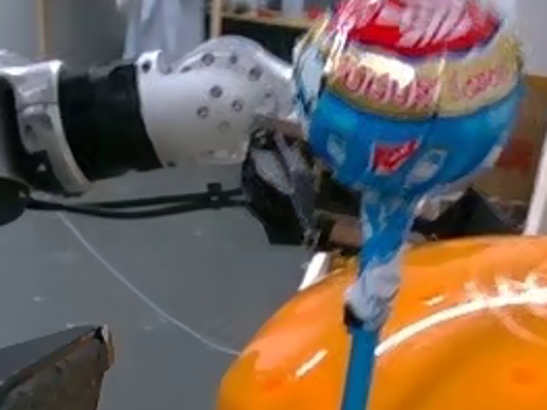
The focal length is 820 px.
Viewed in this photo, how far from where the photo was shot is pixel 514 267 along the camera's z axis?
16.9 cm

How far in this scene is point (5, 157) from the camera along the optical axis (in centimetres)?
40.3

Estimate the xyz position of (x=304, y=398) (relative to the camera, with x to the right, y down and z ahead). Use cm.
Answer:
(0.6, 3.5, 14.6)

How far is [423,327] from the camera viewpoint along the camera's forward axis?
0.146m

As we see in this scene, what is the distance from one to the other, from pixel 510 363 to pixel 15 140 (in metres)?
0.321

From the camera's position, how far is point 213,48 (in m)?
0.412

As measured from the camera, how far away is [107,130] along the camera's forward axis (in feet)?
1.320

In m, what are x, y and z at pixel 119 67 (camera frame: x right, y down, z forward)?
(-0.074, -0.065, 0.412)

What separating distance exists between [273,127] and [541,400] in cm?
26.6

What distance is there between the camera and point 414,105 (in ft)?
0.354

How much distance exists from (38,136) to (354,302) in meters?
0.316

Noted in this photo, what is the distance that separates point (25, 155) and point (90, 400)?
0.326 metres

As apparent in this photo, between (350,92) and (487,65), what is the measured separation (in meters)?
0.019

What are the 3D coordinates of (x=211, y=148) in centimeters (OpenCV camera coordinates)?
(-2.9, -2.6, 40.2)

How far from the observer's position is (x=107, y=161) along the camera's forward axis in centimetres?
41.0

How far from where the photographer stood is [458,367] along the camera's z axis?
0.134m

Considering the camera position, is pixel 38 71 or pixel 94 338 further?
pixel 38 71

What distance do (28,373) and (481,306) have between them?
0.093 m

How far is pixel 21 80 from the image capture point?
15.86 inches

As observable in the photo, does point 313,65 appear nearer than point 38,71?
Yes
